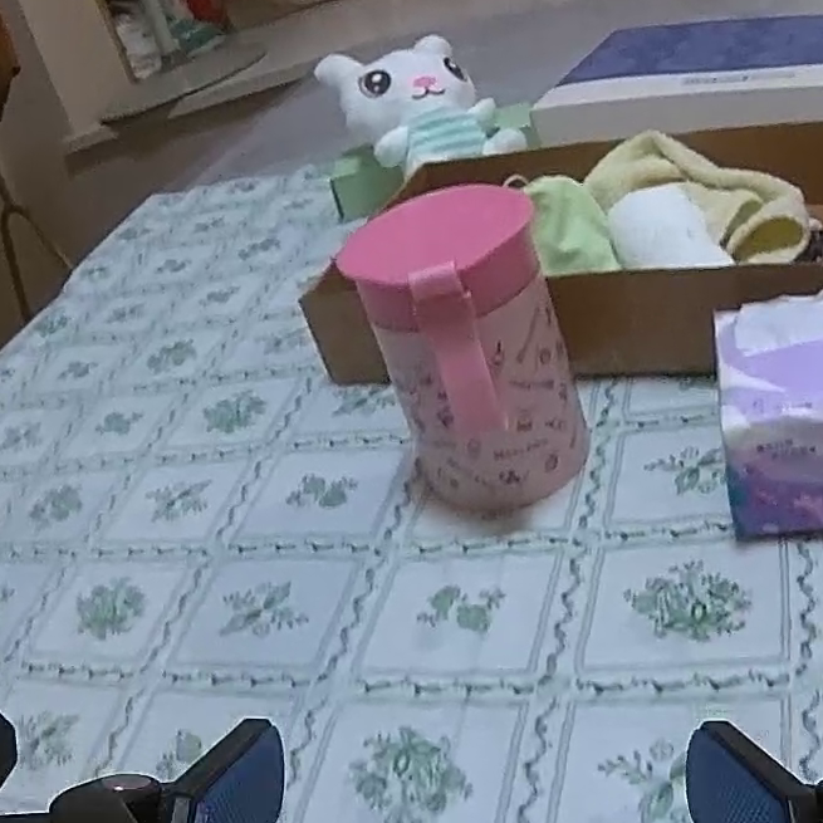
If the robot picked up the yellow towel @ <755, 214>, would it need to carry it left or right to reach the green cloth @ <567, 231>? left
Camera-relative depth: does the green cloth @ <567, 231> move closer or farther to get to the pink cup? closer
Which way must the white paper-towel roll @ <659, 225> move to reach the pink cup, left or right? left
